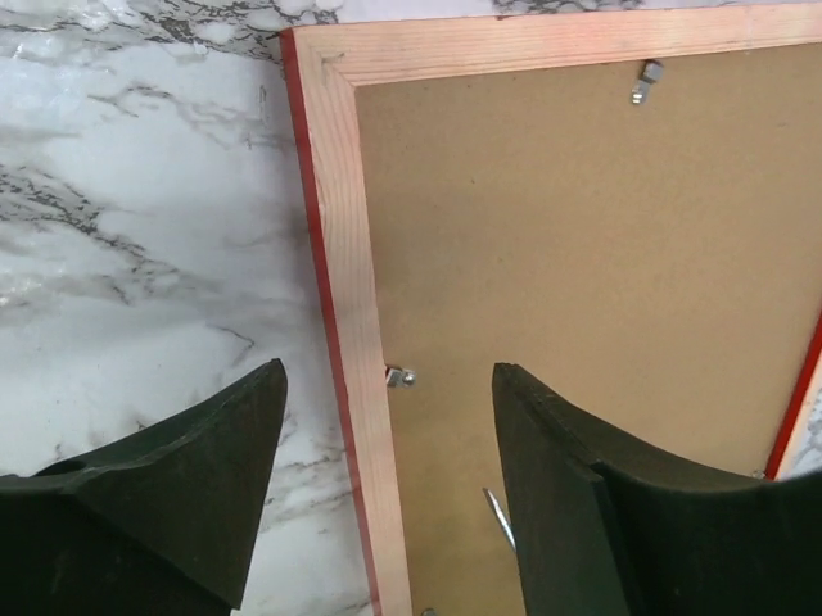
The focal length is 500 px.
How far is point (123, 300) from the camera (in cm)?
15.5
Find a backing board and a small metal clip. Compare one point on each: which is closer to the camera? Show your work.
Backing board: pixel (620, 249), depth ≈ 22.7 cm
Small metal clip: pixel (651, 71), depth ≈ 19.3 cm
Compare the depths: 19.3 < 22.7
Answer: small metal clip
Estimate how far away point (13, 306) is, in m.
0.143
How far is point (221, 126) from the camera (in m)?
0.147
